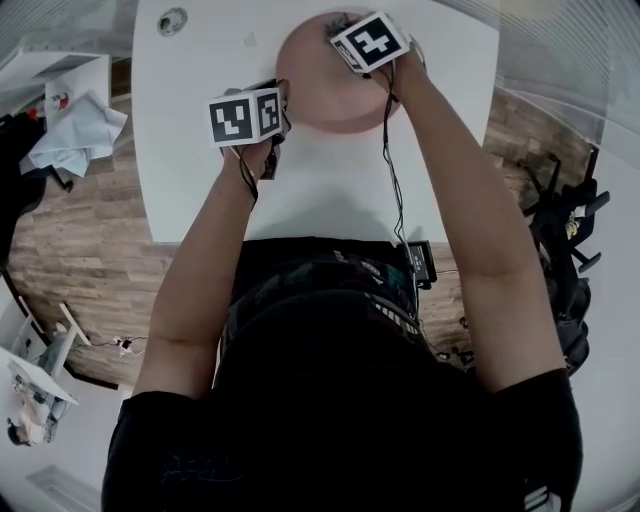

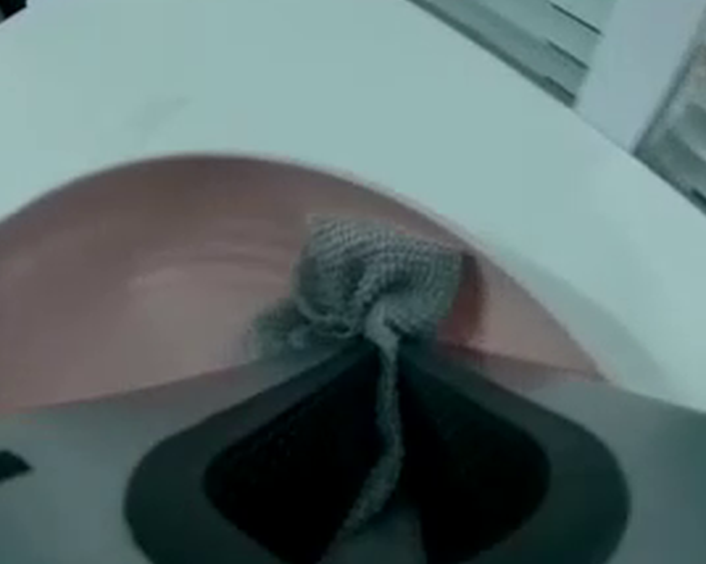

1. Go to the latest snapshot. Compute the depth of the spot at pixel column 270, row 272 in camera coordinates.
around 13.8 centimeters
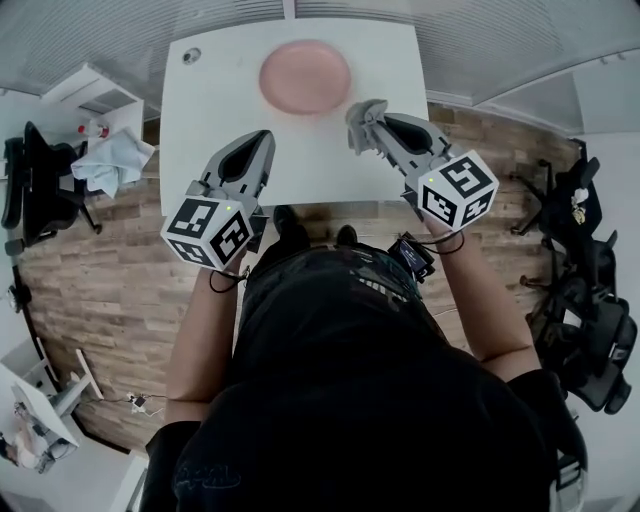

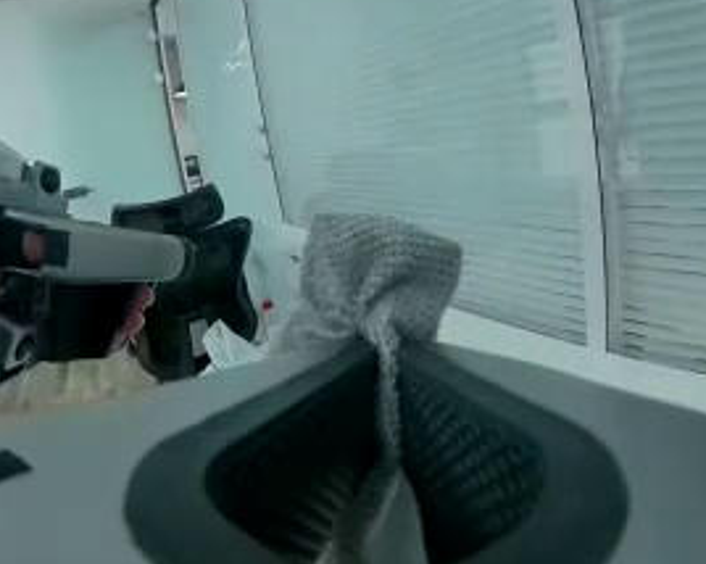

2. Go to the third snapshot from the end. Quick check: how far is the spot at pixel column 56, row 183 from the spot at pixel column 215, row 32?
around 11.9 centimeters
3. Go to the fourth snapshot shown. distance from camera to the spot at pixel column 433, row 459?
around 10.4 centimeters
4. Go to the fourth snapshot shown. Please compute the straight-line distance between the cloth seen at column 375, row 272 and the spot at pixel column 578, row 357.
around 56.8 centimeters
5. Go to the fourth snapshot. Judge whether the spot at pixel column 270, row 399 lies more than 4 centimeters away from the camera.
yes
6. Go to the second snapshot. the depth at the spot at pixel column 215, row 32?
around 19.5 centimeters
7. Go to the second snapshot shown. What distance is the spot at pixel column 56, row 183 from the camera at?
around 17.3 centimeters
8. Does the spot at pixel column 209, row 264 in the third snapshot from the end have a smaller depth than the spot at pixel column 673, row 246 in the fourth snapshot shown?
yes
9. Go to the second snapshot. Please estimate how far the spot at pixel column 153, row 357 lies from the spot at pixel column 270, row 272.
around 5.7 centimeters
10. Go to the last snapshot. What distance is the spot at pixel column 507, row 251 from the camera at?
around 67.1 centimeters
